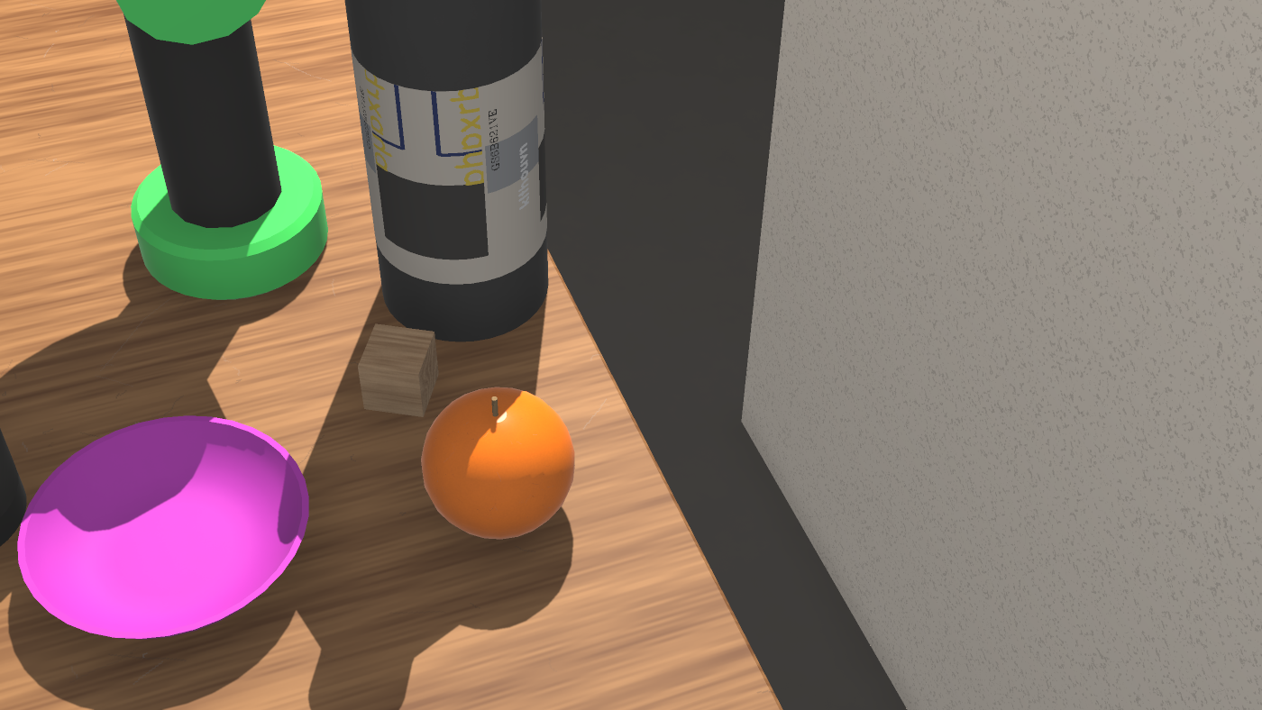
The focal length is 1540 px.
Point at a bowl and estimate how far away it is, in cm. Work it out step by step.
Location: (163, 527)
Edges: (23, 574), (305, 480)
Span in pixels = √((305 − 23)² + (574 − 480)²) = 297 px
Actual span ≈ 12.3 cm
Depth = focal length × actual span ÷ span in pixels = 1540 × 12.3 ÷ 297 = 63.8 cm
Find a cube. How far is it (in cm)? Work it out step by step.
Location: (398, 370)
Edges: (392, 412), (403, 328)
Span in pixels = √((403 − 392)² + (412 − 328)²) = 85 px
Actual span ≈ 4.1 cm
Depth = focal length × actual span ÷ span in pixels = 1540 × 4.1 ÷ 85 = 74.3 cm
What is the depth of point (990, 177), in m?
1.037
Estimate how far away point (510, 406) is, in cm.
67.0
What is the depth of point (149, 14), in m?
0.680
